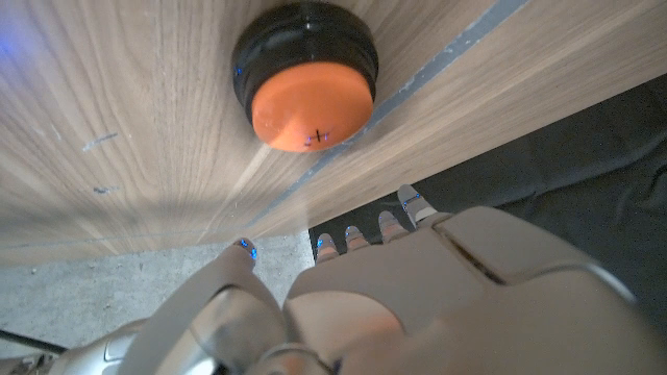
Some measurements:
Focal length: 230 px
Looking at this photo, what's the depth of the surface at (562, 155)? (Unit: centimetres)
29.3
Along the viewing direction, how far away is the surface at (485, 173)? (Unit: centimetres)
36.6
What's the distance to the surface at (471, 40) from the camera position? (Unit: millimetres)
145
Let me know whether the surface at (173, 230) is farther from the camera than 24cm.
yes
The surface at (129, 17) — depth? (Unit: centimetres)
9.8
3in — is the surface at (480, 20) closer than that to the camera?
no
